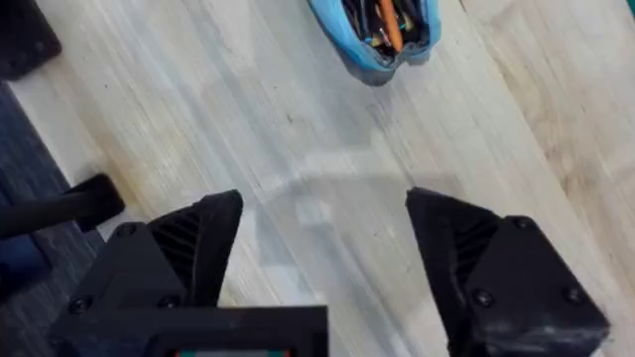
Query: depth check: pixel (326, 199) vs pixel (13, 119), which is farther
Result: My answer is pixel (13, 119).
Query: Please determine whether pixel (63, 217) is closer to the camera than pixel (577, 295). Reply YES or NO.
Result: NO
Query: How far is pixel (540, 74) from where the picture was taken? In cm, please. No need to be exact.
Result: Pixel (540, 74) sits about 37cm away.
